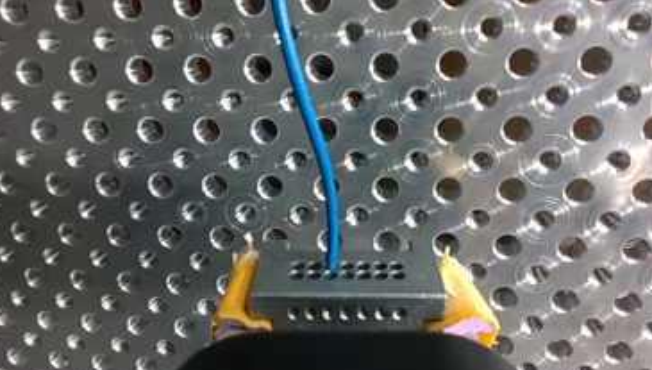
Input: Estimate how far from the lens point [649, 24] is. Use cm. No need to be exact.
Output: 15 centimetres.
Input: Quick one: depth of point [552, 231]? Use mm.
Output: 175 millimetres.
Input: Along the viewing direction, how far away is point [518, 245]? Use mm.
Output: 180 millimetres.
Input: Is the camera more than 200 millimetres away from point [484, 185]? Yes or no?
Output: No.
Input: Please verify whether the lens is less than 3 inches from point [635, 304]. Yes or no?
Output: No.
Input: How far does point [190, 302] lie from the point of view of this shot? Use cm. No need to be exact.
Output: 21 centimetres.
